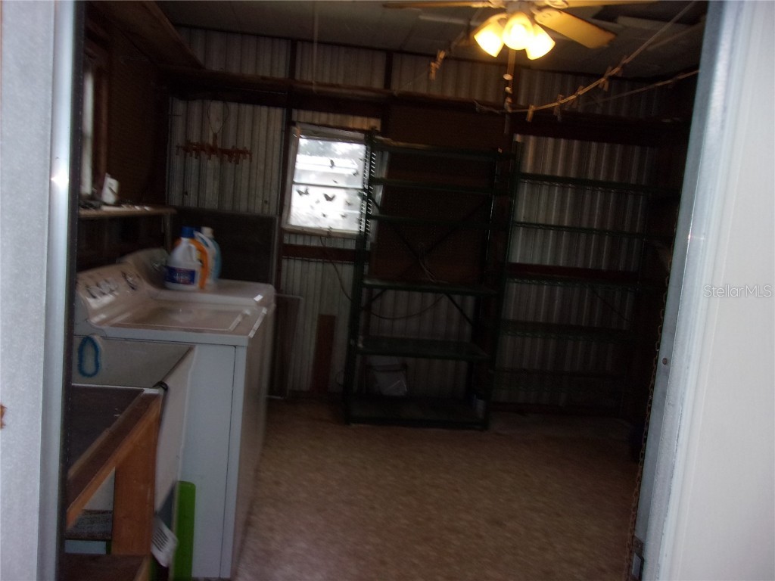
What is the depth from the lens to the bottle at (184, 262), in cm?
283.0
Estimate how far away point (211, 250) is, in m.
2.96
